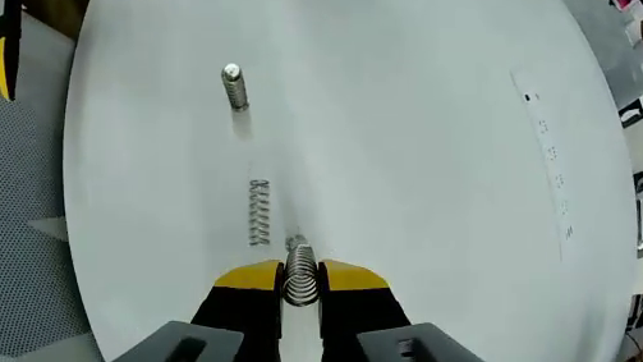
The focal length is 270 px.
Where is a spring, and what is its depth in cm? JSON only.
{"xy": [260, 187], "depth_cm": 21.7}
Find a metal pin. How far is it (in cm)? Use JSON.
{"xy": [232, 73], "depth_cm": 18.2}
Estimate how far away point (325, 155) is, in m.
0.23
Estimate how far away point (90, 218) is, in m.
0.20
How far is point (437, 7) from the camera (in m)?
0.30
